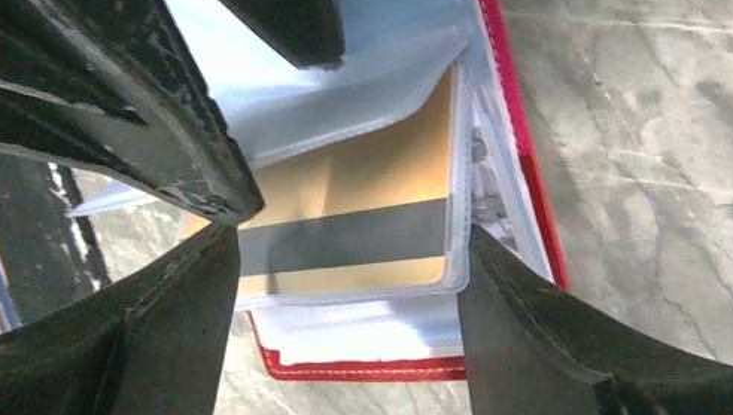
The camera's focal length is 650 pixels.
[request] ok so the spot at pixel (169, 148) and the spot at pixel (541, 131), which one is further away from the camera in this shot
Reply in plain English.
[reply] My answer is the spot at pixel (541, 131).
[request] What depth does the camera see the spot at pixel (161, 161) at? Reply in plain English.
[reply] Its depth is about 12 cm.
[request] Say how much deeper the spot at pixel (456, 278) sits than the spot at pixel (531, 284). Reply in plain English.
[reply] Roughly 3 cm farther from the camera.
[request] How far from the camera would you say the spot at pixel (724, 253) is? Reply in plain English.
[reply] I'd estimate 15 cm.
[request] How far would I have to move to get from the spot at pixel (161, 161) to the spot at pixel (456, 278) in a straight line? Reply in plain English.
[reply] They're about 6 cm apart.
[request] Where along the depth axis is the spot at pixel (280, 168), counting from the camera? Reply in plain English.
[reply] 16 cm.
